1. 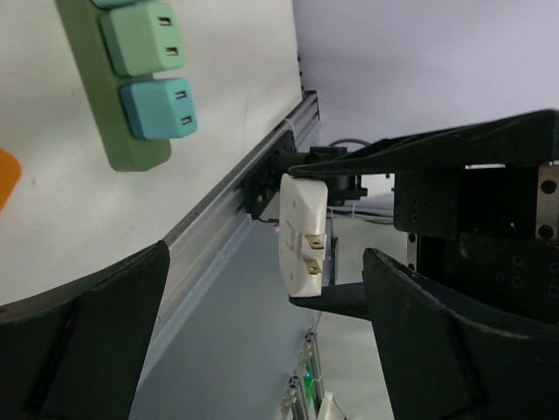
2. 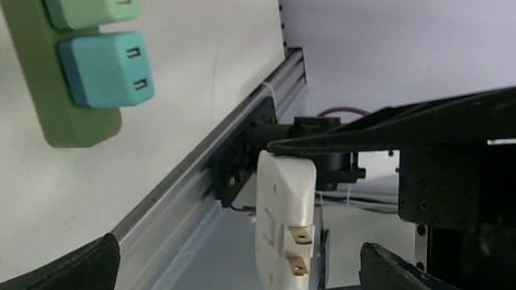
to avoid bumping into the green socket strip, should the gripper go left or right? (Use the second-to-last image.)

right

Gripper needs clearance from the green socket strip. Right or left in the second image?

right

